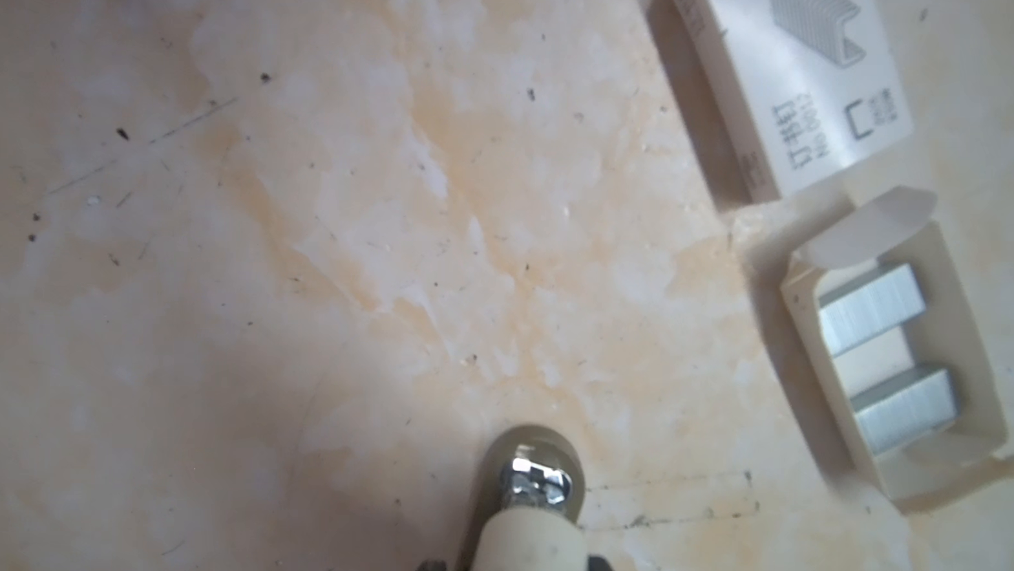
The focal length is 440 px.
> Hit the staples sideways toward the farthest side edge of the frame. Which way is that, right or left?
left
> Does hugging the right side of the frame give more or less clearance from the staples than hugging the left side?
less
